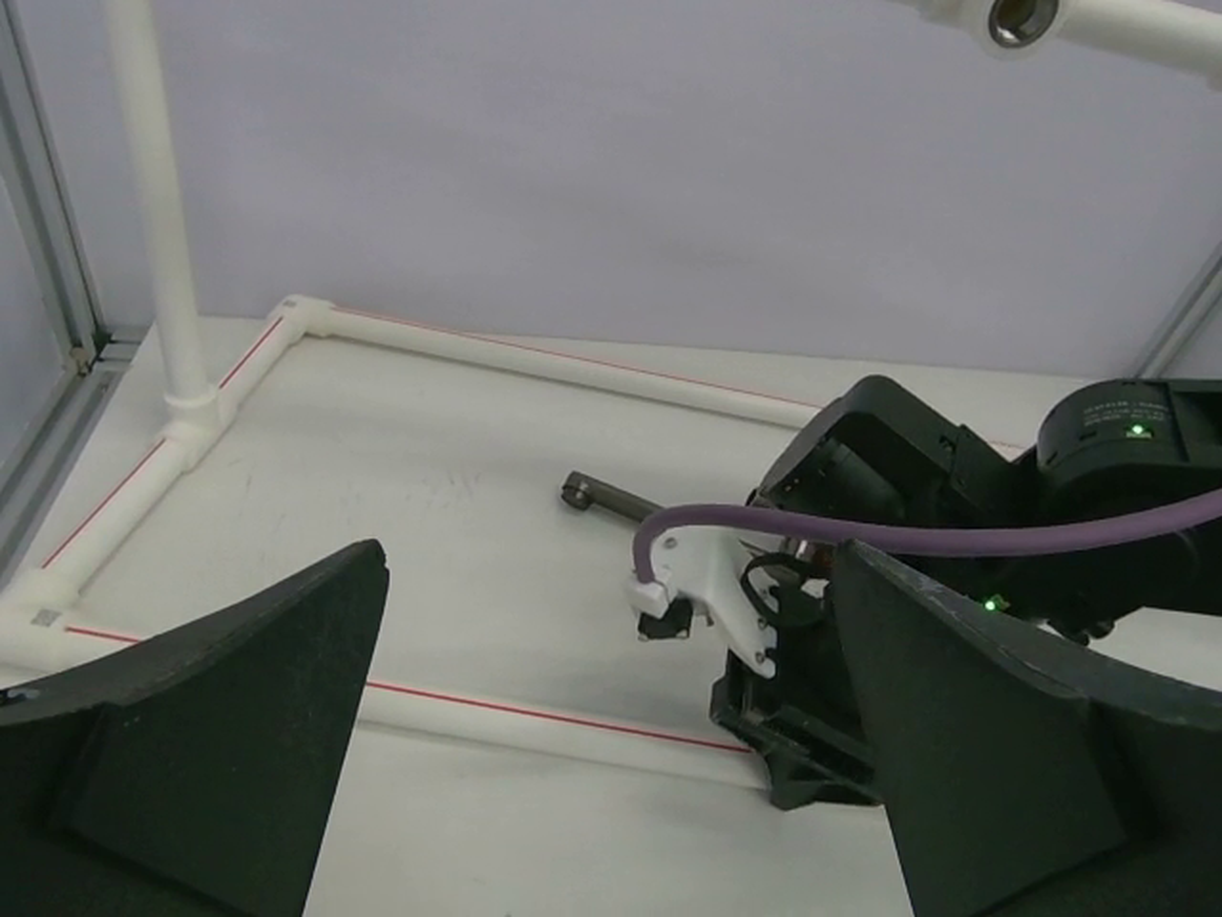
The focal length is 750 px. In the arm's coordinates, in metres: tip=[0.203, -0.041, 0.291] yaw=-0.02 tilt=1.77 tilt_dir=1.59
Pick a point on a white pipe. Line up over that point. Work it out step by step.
White pipe: pixel (159, 148)
Going straight down, the gripper lands: below the image
Error right in the image ≈ -0.249 m
Error up in the image ≈ 0.328 m
Image right, in the arm's axes = (cos(yaw), sin(yaw)) = (cos(-0.02), sin(-0.02)) = (1.000, -0.020)
Image up, in the arm's axes = (-sin(yaw), cos(yaw)) = (0.020, 1.000)
Move = error right × image right + error up × image up = -0.249 × (1.000, -0.020) + 0.328 × (0.020, 1.000) = (-0.242, 0.333) m
Target = tip + move = (0.203, -0.041) + (-0.242, 0.333) = (-0.039, 0.292) m
Distance to move = √((-0.242)² + 0.333²) = 0.412 m
Lined up already (within 0.02 m)? 0.412 ≥ 0.02, so no
